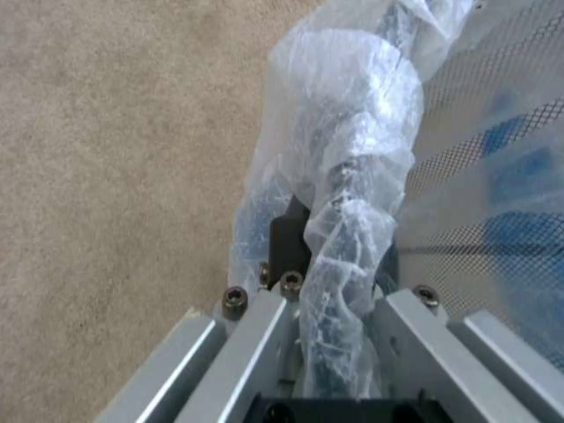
**Could you tell me how far apart pixel x=56, y=335 and pixel x=86, y=168 really are?**
approximately 15.8 cm

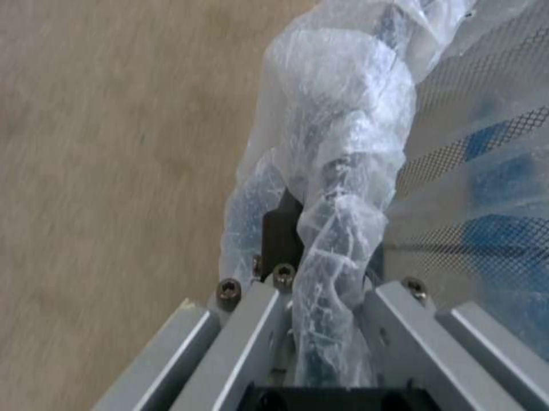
**Could you tell me how far apart pixel x=378, y=319 and pixel x=140, y=383 really are?**
approximately 6.9 cm

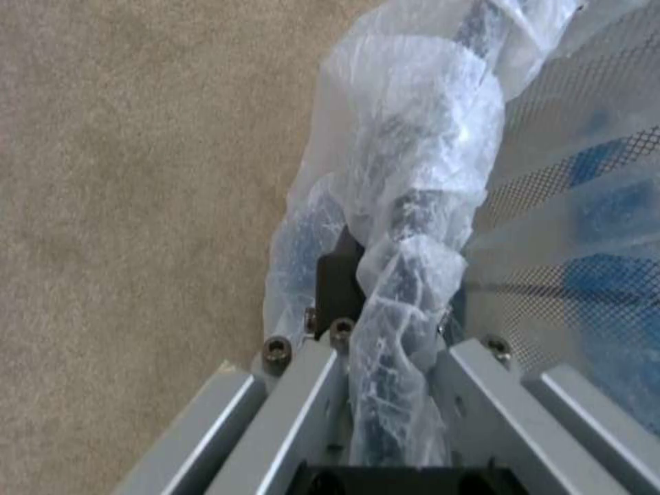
**Could you tell me how far apart pixel x=157, y=346 and pixel x=273, y=190 really are?**
approximately 17.3 cm

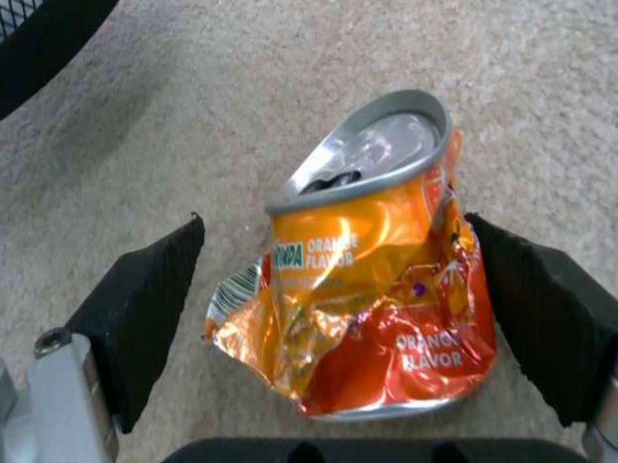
**Could you tell me how far apart pixel x=23, y=162 and pixel x=519, y=413 really are?**
approximately 25.6 cm

